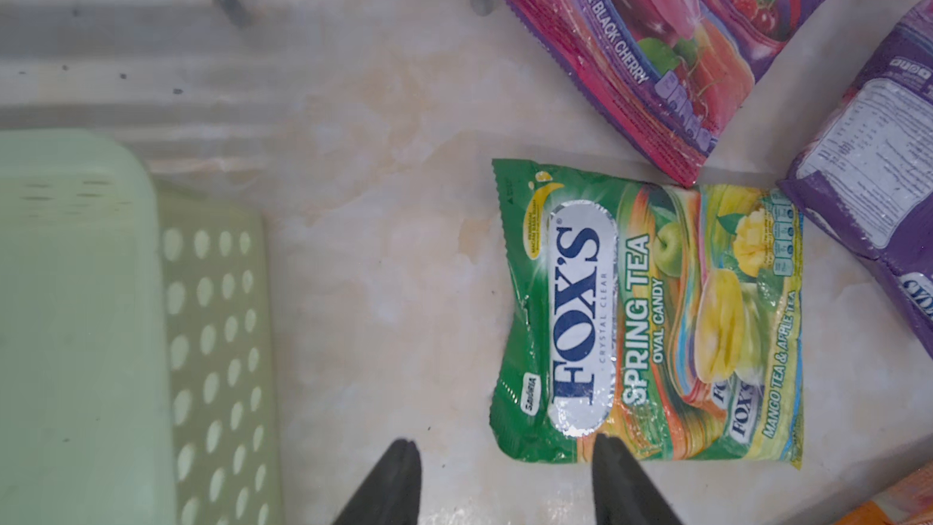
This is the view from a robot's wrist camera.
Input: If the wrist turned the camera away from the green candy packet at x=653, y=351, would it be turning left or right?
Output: left
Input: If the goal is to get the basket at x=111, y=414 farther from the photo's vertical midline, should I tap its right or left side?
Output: right
